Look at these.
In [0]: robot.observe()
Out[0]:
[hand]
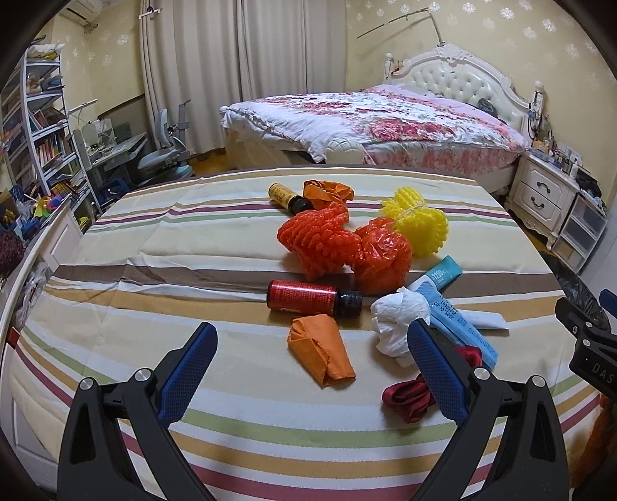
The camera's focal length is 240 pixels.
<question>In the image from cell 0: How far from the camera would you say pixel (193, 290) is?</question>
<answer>approx. 0.202 m</answer>
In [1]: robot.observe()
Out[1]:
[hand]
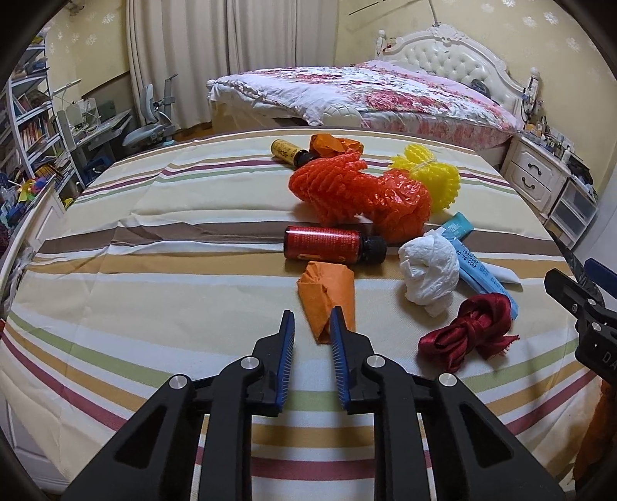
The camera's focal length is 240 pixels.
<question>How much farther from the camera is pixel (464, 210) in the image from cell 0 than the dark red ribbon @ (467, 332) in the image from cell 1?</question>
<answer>0.175 m</answer>
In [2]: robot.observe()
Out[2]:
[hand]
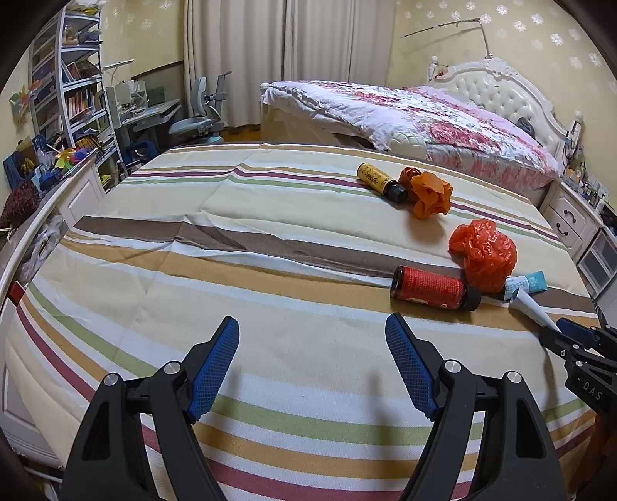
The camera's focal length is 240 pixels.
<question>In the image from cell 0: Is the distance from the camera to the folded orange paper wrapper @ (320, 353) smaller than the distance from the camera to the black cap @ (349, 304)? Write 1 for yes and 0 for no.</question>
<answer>1</answer>
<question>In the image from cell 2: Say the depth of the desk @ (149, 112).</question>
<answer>approx. 1.257 m</answer>
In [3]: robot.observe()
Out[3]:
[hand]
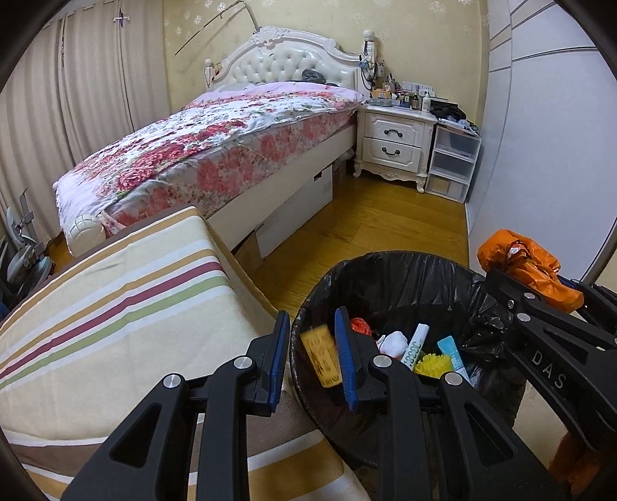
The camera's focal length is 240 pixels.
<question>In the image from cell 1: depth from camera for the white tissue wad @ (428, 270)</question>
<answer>approx. 0.129 m</answer>
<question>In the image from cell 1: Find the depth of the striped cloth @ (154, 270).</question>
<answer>approx. 0.164 m</answer>
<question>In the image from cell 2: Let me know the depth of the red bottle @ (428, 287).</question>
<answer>approx. 0.147 m</answer>
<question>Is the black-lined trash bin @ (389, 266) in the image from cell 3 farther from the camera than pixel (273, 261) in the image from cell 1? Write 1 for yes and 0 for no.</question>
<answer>1</answer>
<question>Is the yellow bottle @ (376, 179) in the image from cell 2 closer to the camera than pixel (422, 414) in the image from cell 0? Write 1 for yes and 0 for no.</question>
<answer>0</answer>
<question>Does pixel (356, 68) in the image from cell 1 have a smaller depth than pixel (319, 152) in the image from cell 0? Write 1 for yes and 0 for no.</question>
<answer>0</answer>
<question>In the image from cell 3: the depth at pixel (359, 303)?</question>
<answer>approx. 0.306 m</answer>
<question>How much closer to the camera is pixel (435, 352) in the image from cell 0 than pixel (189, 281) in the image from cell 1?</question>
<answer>0.078 m</answer>
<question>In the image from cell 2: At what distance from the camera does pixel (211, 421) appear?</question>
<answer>approx. 0.100 m</answer>
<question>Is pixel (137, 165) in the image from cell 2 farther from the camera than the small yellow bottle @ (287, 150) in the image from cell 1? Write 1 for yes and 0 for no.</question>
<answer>1</answer>
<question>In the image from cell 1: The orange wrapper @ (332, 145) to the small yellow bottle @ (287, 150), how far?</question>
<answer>approx. 0.077 m</answer>
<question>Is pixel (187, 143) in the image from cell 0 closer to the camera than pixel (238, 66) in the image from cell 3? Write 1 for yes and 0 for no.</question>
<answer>0</answer>
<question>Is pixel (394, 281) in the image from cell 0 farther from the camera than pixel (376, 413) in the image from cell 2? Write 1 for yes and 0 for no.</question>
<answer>1</answer>
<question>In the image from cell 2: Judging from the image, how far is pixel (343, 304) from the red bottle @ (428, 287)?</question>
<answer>approx. 0.060 m</answer>
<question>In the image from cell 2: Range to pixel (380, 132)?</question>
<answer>approx. 0.505 m</answer>
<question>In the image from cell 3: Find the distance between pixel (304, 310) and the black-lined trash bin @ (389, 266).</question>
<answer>approx. 0.132 m</answer>
